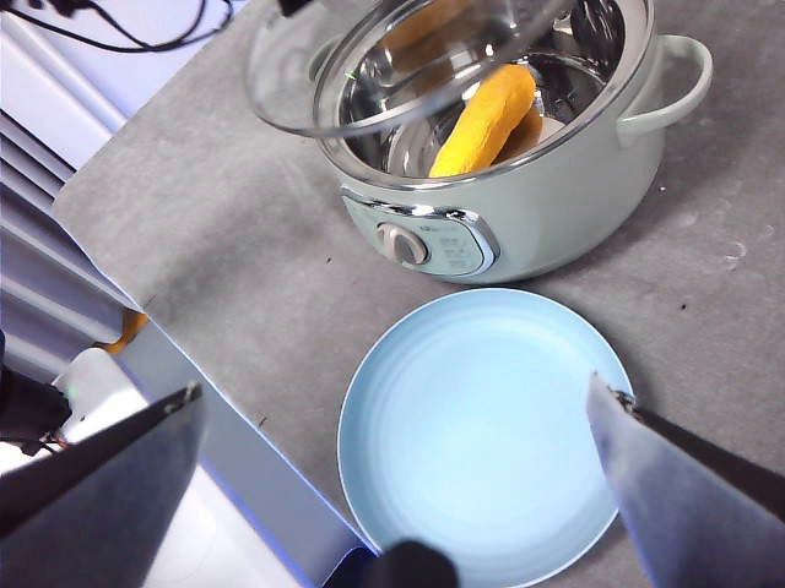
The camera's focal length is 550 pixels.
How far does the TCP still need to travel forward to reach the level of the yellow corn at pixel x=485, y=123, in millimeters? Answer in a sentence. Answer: Ignoring sideways offset, the yellow corn at pixel x=485, y=123 is ahead of the fingertips along the approach axis by 321 millimeters.
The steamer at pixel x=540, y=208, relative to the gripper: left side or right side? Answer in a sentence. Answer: Relative to the gripper, the steamer at pixel x=540, y=208 is on the right.
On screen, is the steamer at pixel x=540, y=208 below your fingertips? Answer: No.
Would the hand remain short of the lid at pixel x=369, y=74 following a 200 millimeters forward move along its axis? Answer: Yes
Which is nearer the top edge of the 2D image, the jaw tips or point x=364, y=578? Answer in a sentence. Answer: The jaw tips are closer to the top edge than point x=364, y=578.
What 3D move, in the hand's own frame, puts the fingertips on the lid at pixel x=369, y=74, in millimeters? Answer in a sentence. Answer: In gripper coordinates, the offset from the fingertips to the lid at pixel x=369, y=74 is 26 millimeters to the left, 75 millimeters up and 376 millimeters forward.
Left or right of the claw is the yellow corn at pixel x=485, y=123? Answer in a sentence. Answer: Horizontally, the yellow corn at pixel x=485, y=123 is offset from the gripper to the right.
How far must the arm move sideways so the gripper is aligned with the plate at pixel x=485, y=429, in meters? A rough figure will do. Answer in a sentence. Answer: To line the gripper up with the plate at pixel x=485, y=429, it needs to move 0.06 meters to the right.
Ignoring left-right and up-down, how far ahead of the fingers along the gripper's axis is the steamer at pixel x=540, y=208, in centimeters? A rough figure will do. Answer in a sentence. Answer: The axial distance from the jaws to the steamer at pixel x=540, y=208 is 23 centimeters.
